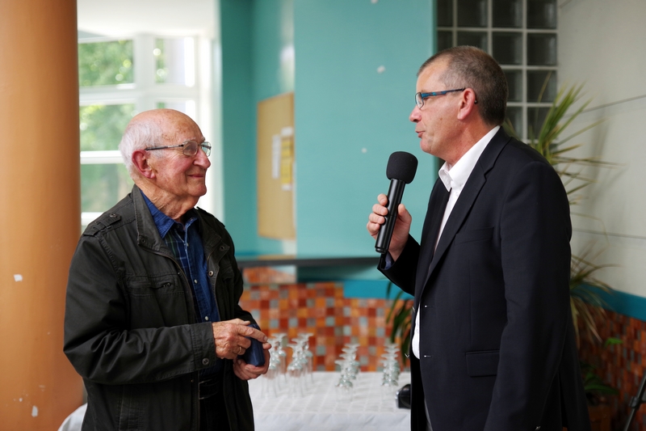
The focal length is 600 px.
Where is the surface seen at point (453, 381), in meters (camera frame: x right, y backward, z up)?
(0.32, -1.48, -0.41)

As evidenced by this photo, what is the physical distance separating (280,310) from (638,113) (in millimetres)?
2369

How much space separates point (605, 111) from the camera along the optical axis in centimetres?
342

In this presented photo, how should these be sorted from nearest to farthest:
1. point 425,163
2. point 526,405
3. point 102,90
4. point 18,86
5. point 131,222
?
1. point 526,405
2. point 131,222
3. point 18,86
4. point 425,163
5. point 102,90

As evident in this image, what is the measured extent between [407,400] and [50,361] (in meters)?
1.34

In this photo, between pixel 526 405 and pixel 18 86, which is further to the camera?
pixel 18 86

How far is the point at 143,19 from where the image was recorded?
6.56 metres

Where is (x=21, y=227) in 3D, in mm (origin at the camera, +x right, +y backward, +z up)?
(-1108, -2203, -44)

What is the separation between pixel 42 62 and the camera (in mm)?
2232

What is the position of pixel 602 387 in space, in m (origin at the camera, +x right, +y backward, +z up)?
(1.46, -3.12, -0.90)

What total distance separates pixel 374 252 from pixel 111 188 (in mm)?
5110

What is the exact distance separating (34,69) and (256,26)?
3.54 meters

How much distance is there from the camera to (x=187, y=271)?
165 centimetres

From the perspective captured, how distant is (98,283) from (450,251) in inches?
34.4

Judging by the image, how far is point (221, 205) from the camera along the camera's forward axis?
575cm

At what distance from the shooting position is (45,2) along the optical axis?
2242 mm

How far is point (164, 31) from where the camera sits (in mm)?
7207

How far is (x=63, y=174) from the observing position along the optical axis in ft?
7.52

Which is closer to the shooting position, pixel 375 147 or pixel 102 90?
pixel 375 147

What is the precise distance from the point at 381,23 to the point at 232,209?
8.16 ft

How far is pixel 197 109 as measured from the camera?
7293 mm

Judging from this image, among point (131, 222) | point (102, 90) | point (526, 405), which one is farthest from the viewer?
point (102, 90)
